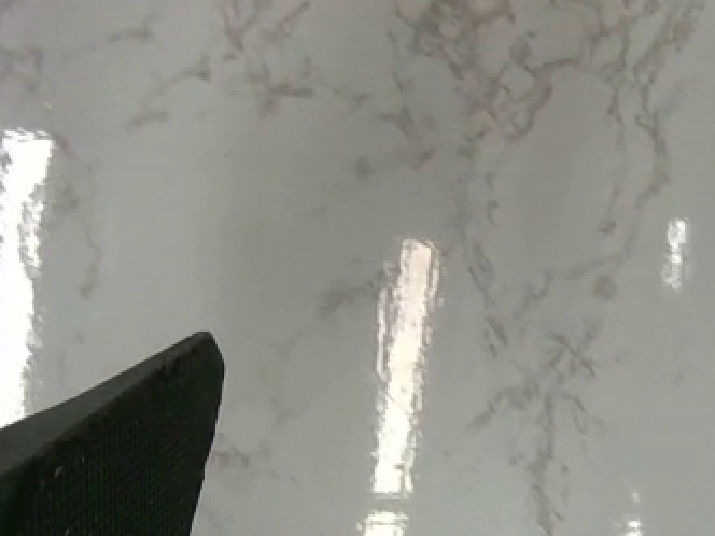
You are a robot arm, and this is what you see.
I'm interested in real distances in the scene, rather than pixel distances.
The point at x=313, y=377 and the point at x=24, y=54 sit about 17.7 centimeters from each other.
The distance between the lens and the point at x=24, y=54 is 34.9 centimeters.
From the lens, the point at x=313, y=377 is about 38.5 centimeters away.
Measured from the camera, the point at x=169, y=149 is 36.3 centimeters away.
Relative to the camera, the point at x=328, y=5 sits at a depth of 36.8 centimeters.
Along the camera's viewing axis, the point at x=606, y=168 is 40.1 centimeters out.
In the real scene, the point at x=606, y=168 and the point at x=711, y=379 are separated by 12.8 centimeters, point to point.
